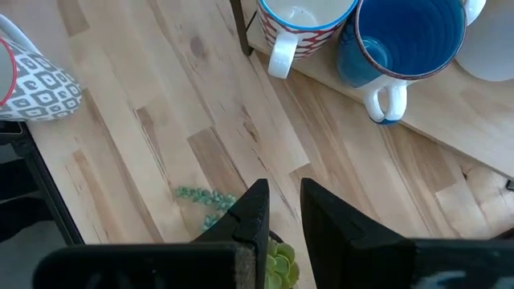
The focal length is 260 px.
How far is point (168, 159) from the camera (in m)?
0.343
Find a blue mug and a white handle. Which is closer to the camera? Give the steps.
Blue mug: pixel (402, 35), depth ≈ 25.1 cm
White handle: pixel (286, 42), depth ≈ 19.9 cm
Compare the depths: 19.9 < 25.1
Closer to the camera: white handle
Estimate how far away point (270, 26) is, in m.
0.208
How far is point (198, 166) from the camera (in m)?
0.343
